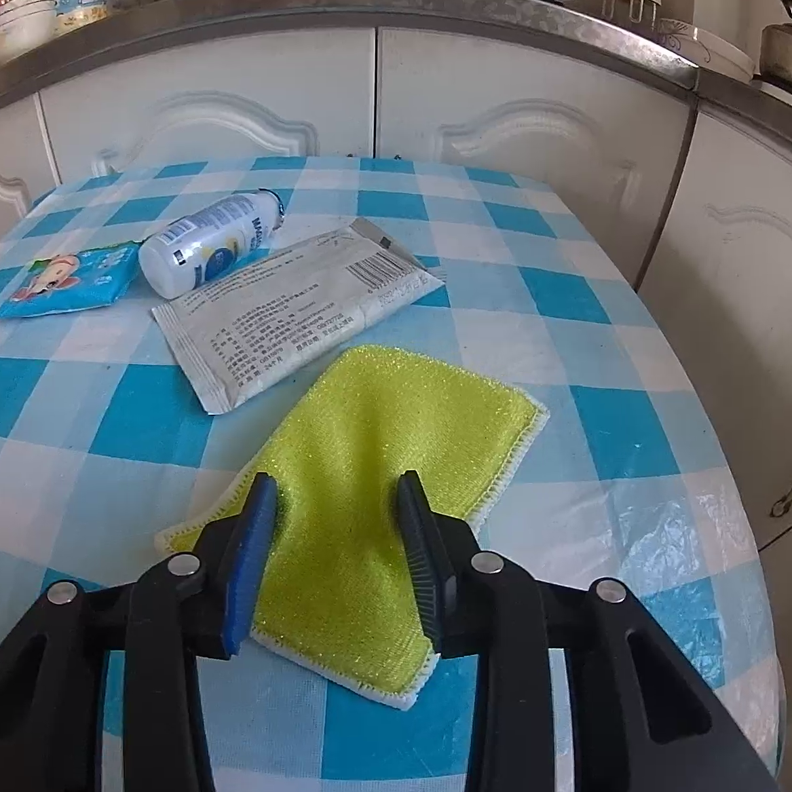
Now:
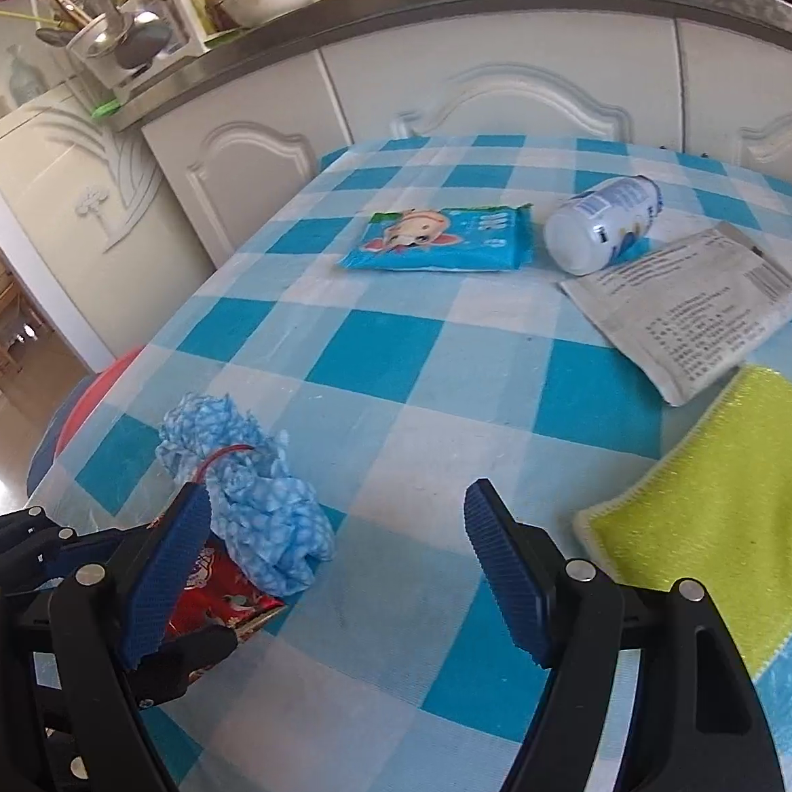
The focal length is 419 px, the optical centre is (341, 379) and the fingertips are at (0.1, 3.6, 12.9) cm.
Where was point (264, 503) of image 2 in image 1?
out of view
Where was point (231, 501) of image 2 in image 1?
out of view
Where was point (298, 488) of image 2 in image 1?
out of view
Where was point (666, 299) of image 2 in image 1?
[237, 309]
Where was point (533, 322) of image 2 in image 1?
[116, 350]
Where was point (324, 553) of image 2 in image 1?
out of view
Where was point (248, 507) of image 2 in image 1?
out of view
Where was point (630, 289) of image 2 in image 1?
[208, 305]
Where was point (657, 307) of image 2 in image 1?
[225, 319]
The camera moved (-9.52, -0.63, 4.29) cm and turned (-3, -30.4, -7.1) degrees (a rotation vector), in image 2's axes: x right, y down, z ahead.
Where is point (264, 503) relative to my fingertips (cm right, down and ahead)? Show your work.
Match in image 1: out of view, so can't triangulate
Depth: about 12.1 cm
Right of the camera = (x - centre x) * depth / focal length = (264 - 341) * 12.1 / 419 = -2.2 cm
Down from the camera = (y - centre y) * depth / focal length = (503 - 379) * 12.1 / 419 = 3.6 cm
Offset = (right, down, depth) - fingertips = (-2.2, 3.6, 12.1) - (0.1, 3.6, 12.9) = (-2.3, 0.0, -0.8) cm
If I closed now, would that point be between the fingertips? maybe
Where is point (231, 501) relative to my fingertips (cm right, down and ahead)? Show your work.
Match in image 1: out of view, so can't triangulate
Depth: about 12.6 cm
Right of the camera: about -3.5 cm
Down from the camera: about 3.9 cm
Offset = (right, down, depth) - fingertips = (-3.5, 3.9, 12.6) - (0.1, 3.6, 12.9) = (-3.6, 0.3, -0.3) cm
If I closed now, would that point be between the fingertips? maybe
